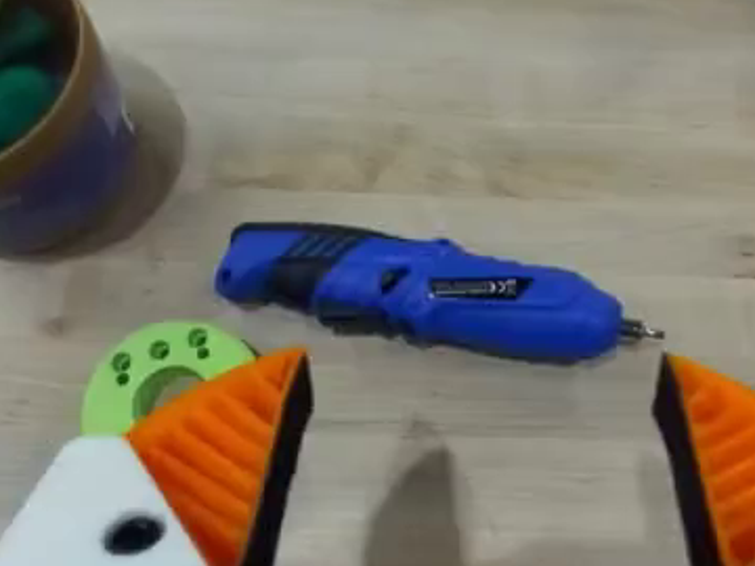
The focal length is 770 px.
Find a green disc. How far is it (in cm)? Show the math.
Pixel: (175, 351)
Edge pixels: (83, 408), (222, 330)
Size in the image = √((222 − 83)² + (408 − 330)²) = 159 px
Physical size ≈ 7.8 cm
Distance = focal length × physical size ÷ size in the image = 770 × 7.8 ÷ 159 = 37.8 cm
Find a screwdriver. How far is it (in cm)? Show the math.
Pixel: (389, 286)
Edge pixels: (223, 260), (644, 324)
Size in the image = √((644 − 223)² + (324 − 260)²) = 426 px
Physical size ≈ 22.6 cm
Distance = focal length × physical size ÷ size in the image = 770 × 22.6 ÷ 426 = 40.8 cm
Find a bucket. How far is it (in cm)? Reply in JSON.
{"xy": [15, 204], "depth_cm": 35.1}
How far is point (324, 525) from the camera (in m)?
0.39
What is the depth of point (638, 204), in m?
0.45
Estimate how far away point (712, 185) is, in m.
0.46
